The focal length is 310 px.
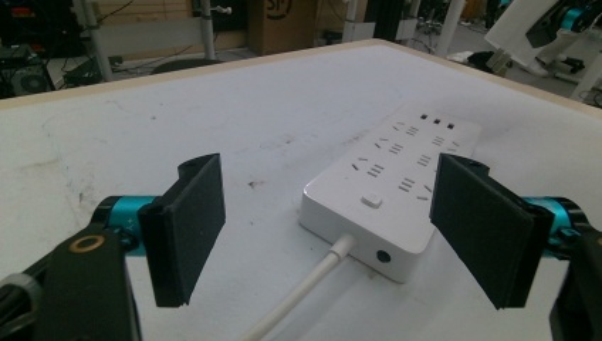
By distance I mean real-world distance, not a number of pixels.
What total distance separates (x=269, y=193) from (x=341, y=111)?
0.588 feet

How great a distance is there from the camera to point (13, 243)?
0.192 meters

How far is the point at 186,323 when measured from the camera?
163 millimetres

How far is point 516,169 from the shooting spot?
31.3 centimetres

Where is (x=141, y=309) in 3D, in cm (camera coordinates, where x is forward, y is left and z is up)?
(16.6, 8.7, -7.5)

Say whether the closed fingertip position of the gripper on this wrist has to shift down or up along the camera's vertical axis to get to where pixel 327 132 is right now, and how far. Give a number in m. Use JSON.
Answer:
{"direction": "up", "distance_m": 0.049}

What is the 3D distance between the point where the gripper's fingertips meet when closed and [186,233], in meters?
0.054

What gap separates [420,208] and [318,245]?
0.074 m

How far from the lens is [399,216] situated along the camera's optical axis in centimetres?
20.0

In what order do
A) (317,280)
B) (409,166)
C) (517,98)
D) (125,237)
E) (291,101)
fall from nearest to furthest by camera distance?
(125,237) < (317,280) < (409,166) < (291,101) < (517,98)

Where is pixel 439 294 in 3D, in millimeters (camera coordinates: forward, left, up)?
(190, -86, -77)

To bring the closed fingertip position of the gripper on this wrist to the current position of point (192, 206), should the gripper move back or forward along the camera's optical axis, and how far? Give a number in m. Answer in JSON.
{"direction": "back", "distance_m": 0.033}

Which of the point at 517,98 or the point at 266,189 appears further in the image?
the point at 517,98

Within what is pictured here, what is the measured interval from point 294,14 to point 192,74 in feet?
8.076

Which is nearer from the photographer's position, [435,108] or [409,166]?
[409,166]

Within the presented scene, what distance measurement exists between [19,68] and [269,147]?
150.1 cm

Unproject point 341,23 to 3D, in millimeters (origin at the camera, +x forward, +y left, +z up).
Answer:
(2976, -389, 1425)

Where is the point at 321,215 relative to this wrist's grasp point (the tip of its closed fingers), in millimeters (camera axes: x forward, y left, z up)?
(93, -4, -22)

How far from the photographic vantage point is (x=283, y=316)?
0.534 ft

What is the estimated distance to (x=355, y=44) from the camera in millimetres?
649

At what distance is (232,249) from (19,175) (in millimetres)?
188

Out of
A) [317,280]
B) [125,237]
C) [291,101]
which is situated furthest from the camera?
[291,101]

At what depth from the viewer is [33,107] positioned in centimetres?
32.9

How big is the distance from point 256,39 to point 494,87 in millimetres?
2438

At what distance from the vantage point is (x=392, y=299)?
0.185 meters

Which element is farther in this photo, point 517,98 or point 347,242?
point 517,98

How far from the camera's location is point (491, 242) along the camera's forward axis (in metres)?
0.079
